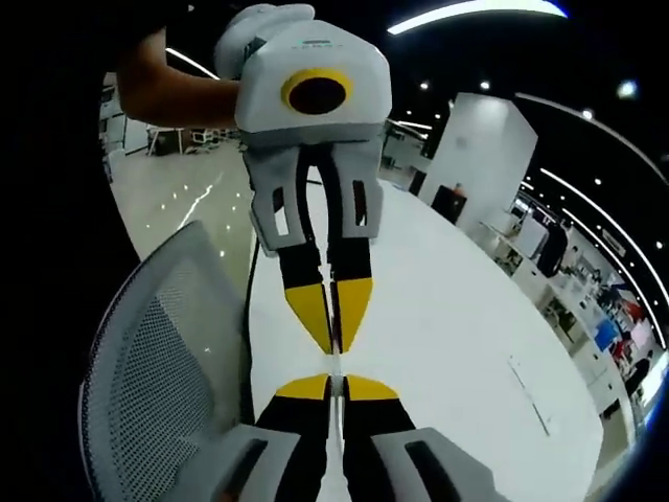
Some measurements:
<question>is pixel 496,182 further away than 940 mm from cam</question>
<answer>Yes.</answer>
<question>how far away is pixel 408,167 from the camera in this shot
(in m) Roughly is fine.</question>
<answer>Approx. 4.46 m.</answer>
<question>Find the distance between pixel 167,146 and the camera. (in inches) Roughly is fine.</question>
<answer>Approx. 132 in.</answer>
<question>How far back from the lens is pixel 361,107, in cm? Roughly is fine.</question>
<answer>Approx. 8 cm.</answer>
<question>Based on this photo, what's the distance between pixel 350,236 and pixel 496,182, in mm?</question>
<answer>Approx. 2590 mm.</answer>
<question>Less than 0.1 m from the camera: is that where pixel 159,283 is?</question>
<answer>No.</answer>
